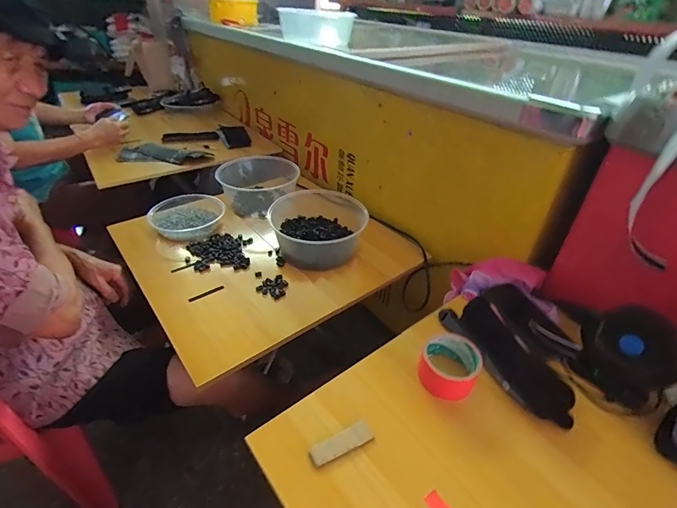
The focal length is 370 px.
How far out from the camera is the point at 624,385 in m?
0.552

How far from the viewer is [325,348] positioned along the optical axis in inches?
45.94

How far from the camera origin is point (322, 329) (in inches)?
45.79

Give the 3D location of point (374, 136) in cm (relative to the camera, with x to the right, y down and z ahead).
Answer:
(9.8, -31.8, 98.7)

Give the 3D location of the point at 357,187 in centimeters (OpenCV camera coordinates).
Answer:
(5.7, -20.3, 111.5)

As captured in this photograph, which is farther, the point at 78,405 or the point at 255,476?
the point at 255,476

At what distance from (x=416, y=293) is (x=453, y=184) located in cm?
30.9

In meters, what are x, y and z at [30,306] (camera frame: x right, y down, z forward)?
(-0.455, 0.078, 0.541)

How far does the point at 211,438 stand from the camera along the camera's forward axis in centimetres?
95.9

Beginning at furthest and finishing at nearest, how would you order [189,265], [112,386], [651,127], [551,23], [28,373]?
[551,23], [189,265], [112,386], [28,373], [651,127]

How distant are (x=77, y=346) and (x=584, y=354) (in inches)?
36.32

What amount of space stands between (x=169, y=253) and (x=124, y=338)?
0.212 meters

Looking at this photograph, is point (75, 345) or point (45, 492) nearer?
point (75, 345)

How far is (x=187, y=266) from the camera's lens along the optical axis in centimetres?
86.1

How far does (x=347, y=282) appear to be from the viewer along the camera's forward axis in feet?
3.013

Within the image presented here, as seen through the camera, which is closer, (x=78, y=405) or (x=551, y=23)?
(x=78, y=405)

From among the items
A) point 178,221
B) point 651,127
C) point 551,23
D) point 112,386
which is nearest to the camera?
point 651,127

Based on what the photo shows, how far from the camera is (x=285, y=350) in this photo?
1.144 meters

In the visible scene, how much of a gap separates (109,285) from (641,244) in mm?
1024

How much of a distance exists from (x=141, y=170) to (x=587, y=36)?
2.210 m

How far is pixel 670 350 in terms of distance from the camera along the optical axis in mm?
509

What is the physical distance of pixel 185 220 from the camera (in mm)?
992

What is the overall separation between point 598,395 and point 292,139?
1.215 m
